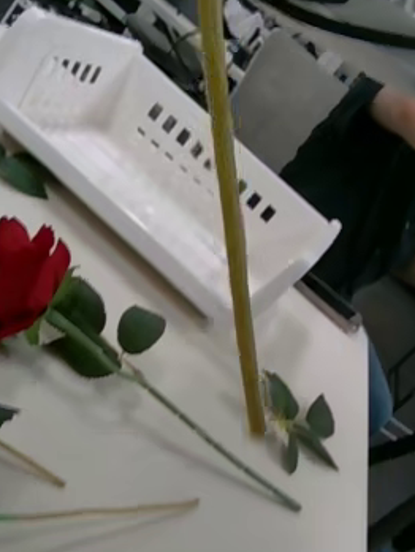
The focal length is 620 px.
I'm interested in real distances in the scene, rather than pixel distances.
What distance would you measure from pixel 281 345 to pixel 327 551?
284 millimetres

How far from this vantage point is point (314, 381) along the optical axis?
0.692 metres

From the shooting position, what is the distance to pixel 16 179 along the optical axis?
0.587 meters

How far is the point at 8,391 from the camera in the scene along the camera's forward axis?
0.373 m

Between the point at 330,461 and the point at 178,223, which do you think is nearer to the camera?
the point at 330,461

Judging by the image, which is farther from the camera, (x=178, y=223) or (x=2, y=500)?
(x=178, y=223)

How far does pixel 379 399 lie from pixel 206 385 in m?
1.081

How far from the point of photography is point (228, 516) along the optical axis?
416 mm

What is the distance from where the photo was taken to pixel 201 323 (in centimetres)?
62.0

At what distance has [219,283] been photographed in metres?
0.704

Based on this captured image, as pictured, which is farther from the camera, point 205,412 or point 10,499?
point 205,412

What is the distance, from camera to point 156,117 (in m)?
0.830

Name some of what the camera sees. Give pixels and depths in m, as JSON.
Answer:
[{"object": "slotted white basket", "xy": [151, 165], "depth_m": 0.834}]

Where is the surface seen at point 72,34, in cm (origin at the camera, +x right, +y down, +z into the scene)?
(-14.4, -25.7, 68.4)

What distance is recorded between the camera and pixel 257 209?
812 millimetres

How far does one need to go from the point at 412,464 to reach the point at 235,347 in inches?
92.96

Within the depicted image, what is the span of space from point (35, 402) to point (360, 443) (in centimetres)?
39.1

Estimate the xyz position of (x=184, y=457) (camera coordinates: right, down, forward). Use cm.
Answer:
(-1.6, 13.0, 43.3)
